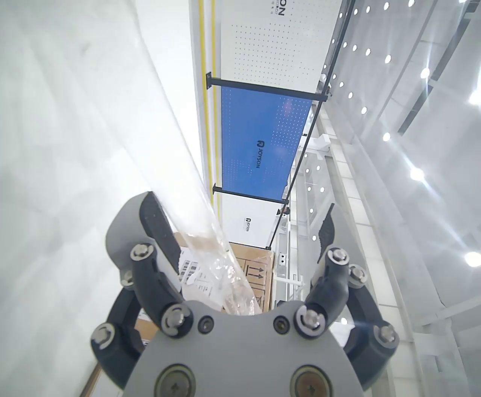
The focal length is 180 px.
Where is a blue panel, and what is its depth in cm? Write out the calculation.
Location: (243, 124)
Endpoints: (222, 138), (296, 150)
Size in the image = √((296 − 222)² + (150 − 138)²) = 75 px
Actual size ≈ 89.2 cm
Depth = focal length × actual size / size in the image = 180 × 89.2 / 75 = 214.1 cm
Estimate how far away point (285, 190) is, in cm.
260.4
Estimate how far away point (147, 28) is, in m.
0.851
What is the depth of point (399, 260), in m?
6.615
